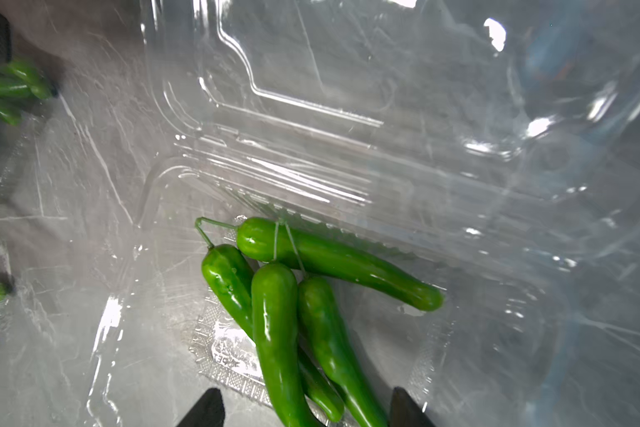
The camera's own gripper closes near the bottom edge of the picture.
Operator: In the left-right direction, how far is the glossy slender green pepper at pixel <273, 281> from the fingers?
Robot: left: 1.6 cm
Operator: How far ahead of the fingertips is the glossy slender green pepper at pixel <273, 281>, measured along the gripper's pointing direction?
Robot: 5.1 cm
